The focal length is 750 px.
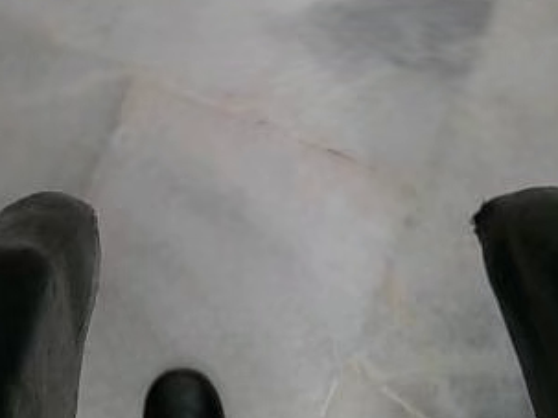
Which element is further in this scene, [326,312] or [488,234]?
[326,312]

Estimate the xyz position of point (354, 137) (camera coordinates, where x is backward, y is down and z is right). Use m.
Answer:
(-0.630, -0.061, 0.062)

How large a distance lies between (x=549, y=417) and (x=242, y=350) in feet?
1.765

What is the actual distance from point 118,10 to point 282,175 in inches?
7.88

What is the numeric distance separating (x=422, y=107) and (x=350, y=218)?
11.1 centimetres

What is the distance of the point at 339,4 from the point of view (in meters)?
0.625

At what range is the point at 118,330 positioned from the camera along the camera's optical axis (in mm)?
616

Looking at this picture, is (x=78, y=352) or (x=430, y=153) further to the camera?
(x=430, y=153)

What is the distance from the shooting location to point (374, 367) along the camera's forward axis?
0.624 m

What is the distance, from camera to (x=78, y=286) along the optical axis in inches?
3.35

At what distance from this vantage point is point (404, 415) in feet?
2.054

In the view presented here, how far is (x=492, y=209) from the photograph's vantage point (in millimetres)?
102

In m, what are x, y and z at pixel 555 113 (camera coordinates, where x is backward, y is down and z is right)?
(-0.639, -0.080, 0.226)

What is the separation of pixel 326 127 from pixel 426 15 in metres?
0.126

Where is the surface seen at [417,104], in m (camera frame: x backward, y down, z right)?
(-0.633, -0.089, 0.114)

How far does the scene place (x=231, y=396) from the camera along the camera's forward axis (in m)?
0.618

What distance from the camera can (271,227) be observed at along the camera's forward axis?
0.623m

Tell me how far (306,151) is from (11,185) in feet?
0.834

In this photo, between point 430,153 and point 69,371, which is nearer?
point 69,371

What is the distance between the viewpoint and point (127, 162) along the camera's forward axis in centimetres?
62.0

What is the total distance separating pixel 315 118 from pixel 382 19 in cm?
10.1
